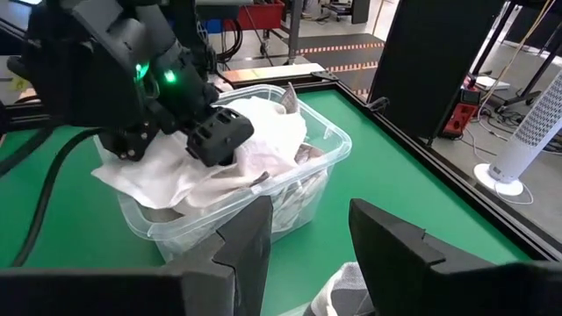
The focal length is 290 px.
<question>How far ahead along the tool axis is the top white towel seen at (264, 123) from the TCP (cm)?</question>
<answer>Something like 20.9 cm.</answer>
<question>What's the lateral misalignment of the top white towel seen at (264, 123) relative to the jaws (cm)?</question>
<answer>3.3 cm to the left, roughly.</answer>
